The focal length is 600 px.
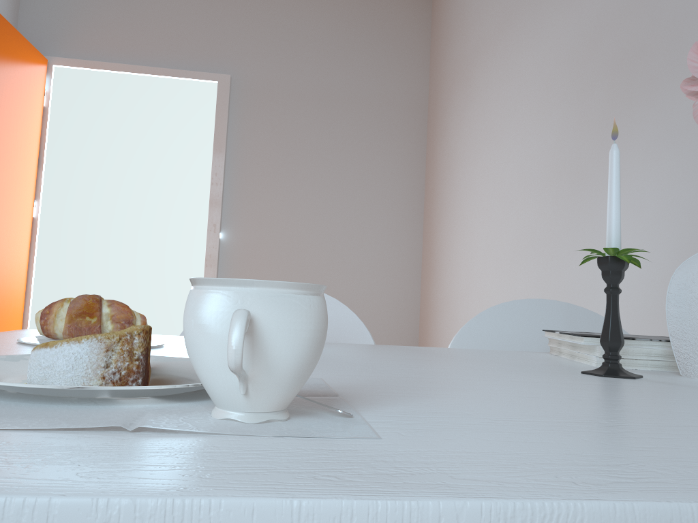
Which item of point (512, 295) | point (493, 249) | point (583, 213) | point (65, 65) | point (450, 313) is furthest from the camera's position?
point (65, 65)

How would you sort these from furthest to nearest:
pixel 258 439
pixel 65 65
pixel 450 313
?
pixel 65 65
pixel 450 313
pixel 258 439

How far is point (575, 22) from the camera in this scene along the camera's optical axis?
187 cm

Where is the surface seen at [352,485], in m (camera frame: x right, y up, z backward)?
(0.01, -0.08, -0.20)

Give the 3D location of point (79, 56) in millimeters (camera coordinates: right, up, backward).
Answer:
(-1332, 1049, -3199)

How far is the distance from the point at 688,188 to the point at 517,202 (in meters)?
0.87

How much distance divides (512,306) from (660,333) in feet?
1.48

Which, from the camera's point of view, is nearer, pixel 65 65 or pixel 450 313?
pixel 450 313

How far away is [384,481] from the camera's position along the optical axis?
212mm

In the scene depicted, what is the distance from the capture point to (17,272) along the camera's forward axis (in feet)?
9.58

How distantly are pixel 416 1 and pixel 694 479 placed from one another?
3.62m

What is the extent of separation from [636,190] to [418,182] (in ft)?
6.29

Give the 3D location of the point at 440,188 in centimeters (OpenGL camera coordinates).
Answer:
(57, 34, -312)

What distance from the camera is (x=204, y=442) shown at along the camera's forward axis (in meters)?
0.25

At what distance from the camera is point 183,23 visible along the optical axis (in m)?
3.29

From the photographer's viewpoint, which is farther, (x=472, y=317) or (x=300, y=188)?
(x=300, y=188)

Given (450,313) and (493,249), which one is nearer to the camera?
(493,249)

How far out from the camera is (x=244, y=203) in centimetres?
326

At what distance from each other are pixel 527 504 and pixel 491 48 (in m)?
2.60

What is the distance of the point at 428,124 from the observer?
11.2 ft

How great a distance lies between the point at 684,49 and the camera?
1380 mm

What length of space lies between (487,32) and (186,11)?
1.66 m

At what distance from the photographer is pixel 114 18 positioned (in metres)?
3.24
